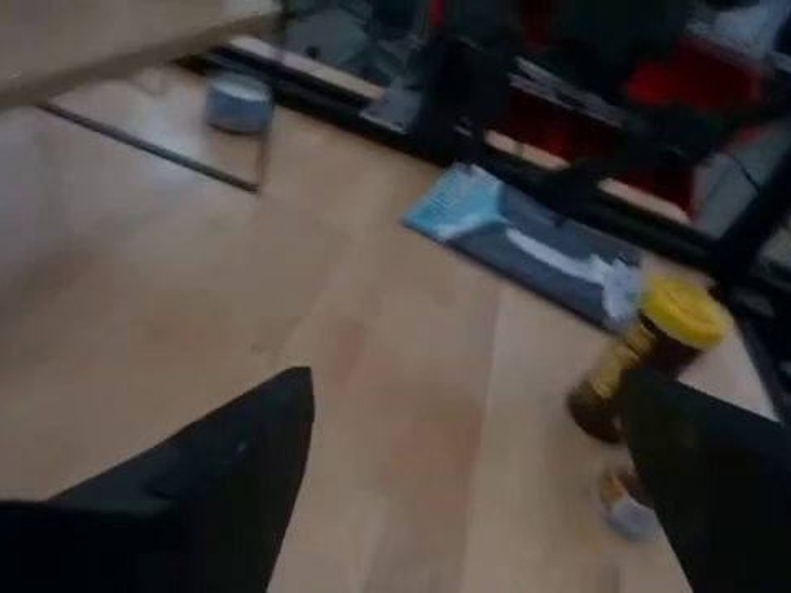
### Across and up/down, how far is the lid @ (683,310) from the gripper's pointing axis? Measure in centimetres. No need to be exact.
You'd move 13 centimeters to the right and 5 centimeters down.

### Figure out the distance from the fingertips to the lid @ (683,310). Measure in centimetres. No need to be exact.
Around 23 centimeters to the lid @ (683,310).

